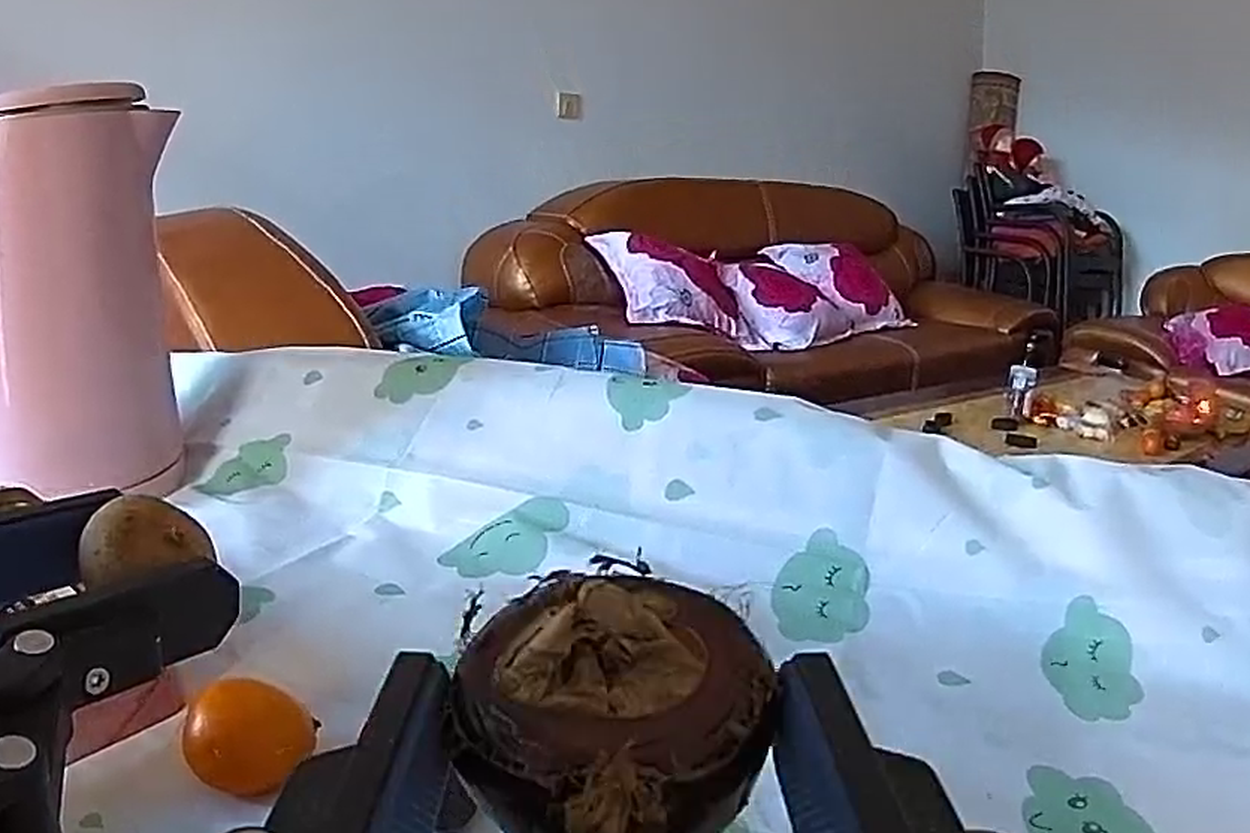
- In Hebrew reading order, which of the dark brown husked fruit at x=615, y=708 or the small round fruit at x=250, y=735 would be read first?
- The dark brown husked fruit.
- Printed on a clear overhead transparency and flipped over, which side of the small round fruit at x=250, y=735 would the dark brown husked fruit at x=615, y=708 show up on, right or left?
- Left.
- Suppose a leash fixed at the camera lets a toy go as far as the small round fruit at x=250, y=735 at most. Could the toy get to the dark brown husked fruit at x=615, y=708?
- Yes.
- Would the small round fruit at x=250, y=735 need a longer hook than the dark brown husked fruit at x=615, y=708 to pull it in to the camera?
- Yes.
